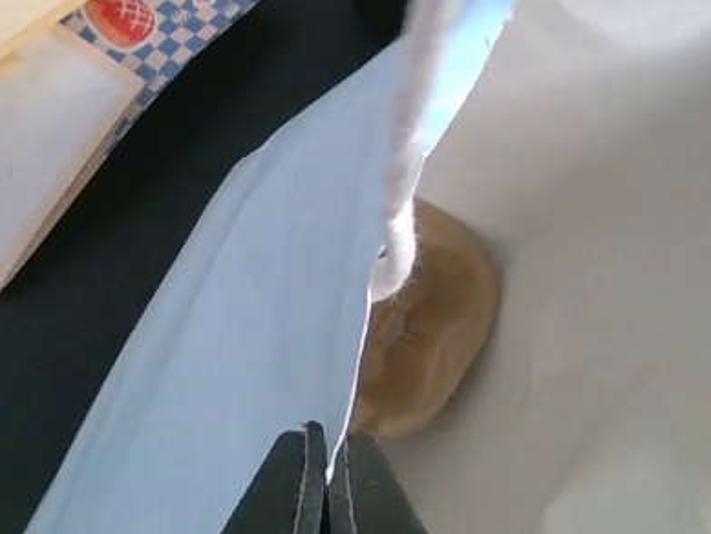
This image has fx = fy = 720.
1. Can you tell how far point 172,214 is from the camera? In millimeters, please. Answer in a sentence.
The depth of point 172,214 is 436 mm.
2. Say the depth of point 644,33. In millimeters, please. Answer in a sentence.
Relative to the camera, point 644,33 sits at a depth of 245 mm.
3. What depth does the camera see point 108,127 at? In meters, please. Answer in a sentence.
The z-distance from the camera to point 108,127 is 0.407 m.
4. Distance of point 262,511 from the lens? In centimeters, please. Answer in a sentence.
Relative to the camera, point 262,511 sits at a depth of 6.9 cm.
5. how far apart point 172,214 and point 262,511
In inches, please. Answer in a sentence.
Point 172,214 and point 262,511 are 15.2 in apart.
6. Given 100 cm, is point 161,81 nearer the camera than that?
Yes
